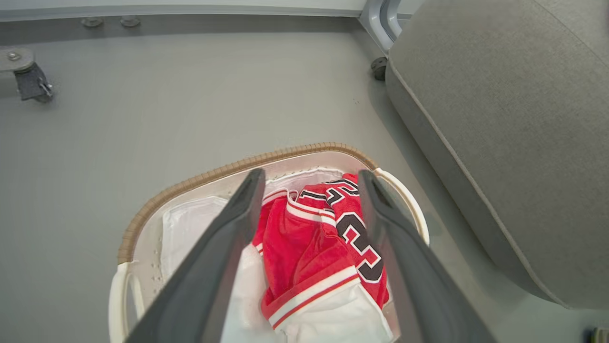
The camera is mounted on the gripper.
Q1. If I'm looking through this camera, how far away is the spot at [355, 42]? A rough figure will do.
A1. 69cm

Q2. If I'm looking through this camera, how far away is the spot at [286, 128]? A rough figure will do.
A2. 48cm

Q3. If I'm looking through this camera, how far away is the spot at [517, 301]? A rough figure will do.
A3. 44cm

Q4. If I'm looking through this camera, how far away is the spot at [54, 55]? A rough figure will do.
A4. 42cm

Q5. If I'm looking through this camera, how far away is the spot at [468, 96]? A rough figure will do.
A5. 37cm

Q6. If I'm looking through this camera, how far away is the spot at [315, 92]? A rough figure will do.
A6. 55cm

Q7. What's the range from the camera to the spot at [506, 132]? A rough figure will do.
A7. 33cm

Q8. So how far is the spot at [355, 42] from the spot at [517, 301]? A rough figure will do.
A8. 74cm

